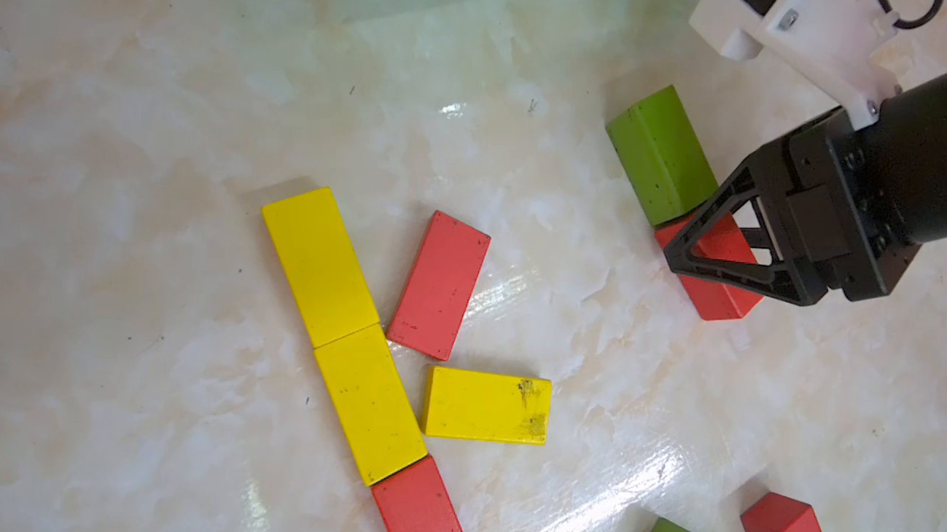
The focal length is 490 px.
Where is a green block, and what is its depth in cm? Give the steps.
Pixel: (650, 133)
Edge pixels: (638, 103), (688, 212)
Apparent size = √((688 - 638)² + (212 - 103)²) = 120 px
Physical size ≈ 5.9 cm
Depth = focal length × physical size / apparent size = 490 × 5.9 / 120 = 24.1 cm
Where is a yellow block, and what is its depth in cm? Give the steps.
Pixel: (310, 239)
Edge pixels: (294, 197), (347, 334)
Apparent size = √((347 - 294)² + (334 - 197)²) = 147 px
Physical size ≈ 5.9 cm
Depth = focal length × physical size / apparent size = 490 × 5.9 / 147 = 19.7 cm
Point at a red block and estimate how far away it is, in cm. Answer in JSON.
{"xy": [412, 497], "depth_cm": 21.5}
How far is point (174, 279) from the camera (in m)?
0.20
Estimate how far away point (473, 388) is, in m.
0.23
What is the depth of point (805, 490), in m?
0.31
